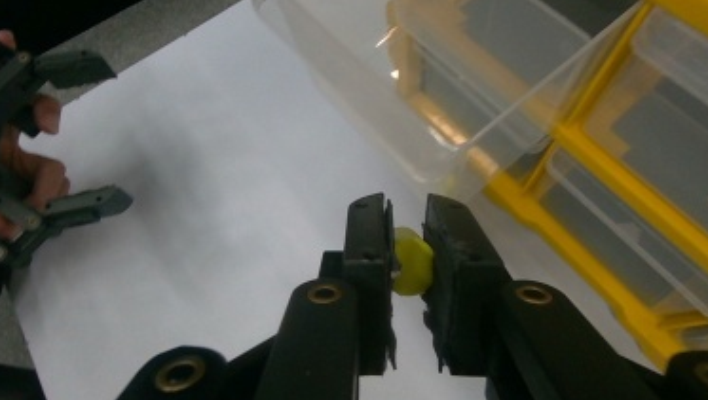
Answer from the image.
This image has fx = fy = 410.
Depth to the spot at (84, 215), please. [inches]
~9.6in
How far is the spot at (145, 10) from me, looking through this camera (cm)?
~121.1cm
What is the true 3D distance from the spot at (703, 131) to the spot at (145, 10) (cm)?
~138.9cm
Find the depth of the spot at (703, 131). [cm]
~15.8cm
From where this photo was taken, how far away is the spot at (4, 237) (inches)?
~9.3in
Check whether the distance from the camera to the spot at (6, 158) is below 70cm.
yes
